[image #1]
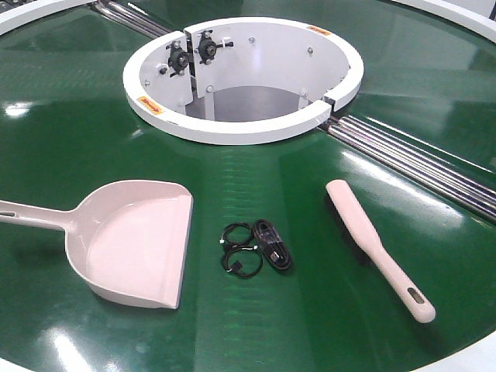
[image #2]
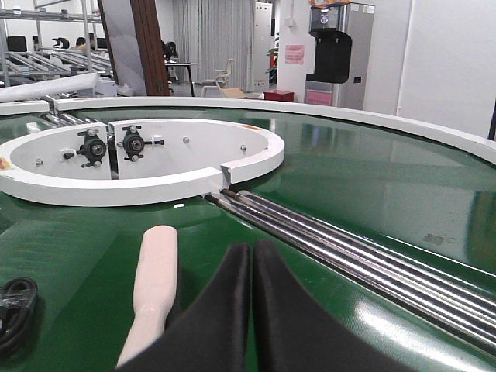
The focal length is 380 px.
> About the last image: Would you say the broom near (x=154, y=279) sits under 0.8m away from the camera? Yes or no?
yes
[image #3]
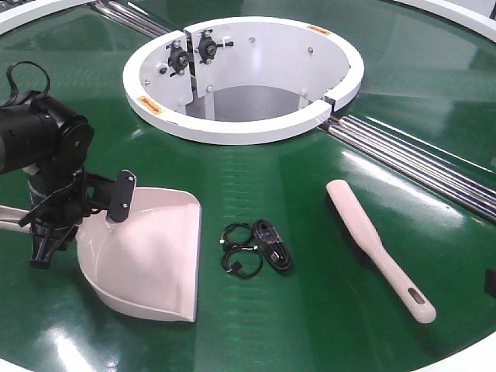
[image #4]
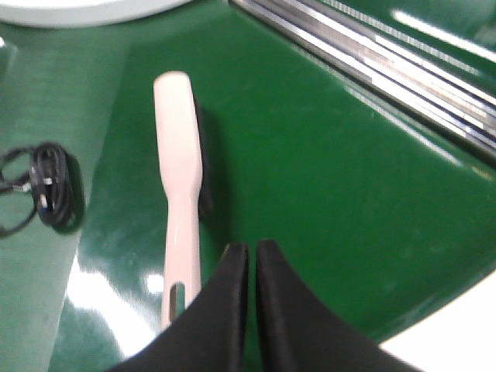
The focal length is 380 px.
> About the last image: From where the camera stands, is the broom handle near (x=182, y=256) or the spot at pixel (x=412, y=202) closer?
broom handle near (x=182, y=256)
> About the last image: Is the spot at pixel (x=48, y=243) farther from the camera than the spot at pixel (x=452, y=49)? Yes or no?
no
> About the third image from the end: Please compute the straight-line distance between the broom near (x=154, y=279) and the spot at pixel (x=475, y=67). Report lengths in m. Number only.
3.27
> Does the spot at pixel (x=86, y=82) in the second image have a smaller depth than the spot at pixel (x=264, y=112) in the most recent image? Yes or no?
no
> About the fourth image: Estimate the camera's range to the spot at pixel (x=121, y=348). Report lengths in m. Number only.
0.30
